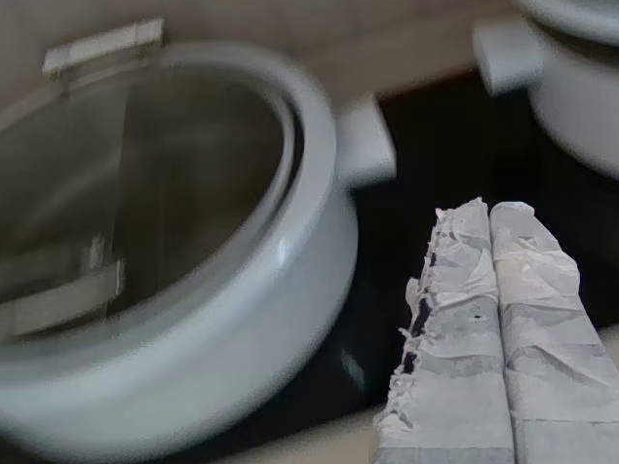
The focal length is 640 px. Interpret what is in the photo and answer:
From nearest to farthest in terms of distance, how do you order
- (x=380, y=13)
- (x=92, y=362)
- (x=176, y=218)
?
(x=92, y=362)
(x=176, y=218)
(x=380, y=13)

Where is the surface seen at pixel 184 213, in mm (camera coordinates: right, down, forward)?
(-99, -14, 557)

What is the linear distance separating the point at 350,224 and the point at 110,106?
0.23m

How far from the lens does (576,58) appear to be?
42.9 centimetres

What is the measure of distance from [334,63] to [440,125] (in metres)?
0.15

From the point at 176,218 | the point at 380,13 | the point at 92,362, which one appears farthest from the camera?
the point at 380,13

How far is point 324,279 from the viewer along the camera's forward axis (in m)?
0.47

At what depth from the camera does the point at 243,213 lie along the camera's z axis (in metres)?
0.54

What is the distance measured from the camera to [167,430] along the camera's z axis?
1.441ft

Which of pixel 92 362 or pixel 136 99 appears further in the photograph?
pixel 136 99

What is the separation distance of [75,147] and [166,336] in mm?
271

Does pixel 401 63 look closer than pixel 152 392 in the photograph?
No

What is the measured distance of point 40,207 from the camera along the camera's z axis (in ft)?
1.91

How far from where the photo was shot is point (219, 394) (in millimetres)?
434

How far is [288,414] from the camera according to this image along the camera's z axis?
1.495ft

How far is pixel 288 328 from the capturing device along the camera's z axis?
17.55 inches

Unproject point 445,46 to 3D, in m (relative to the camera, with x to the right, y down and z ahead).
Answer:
(0.148, -0.201, 0.680)

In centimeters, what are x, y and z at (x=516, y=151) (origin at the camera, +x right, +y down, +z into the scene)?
(18.9, -7.4, 56.0)

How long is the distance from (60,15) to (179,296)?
0.38 metres

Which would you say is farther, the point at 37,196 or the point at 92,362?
the point at 37,196

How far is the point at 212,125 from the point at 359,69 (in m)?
0.21

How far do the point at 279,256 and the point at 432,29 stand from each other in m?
0.41

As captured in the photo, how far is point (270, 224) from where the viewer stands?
1.387ft
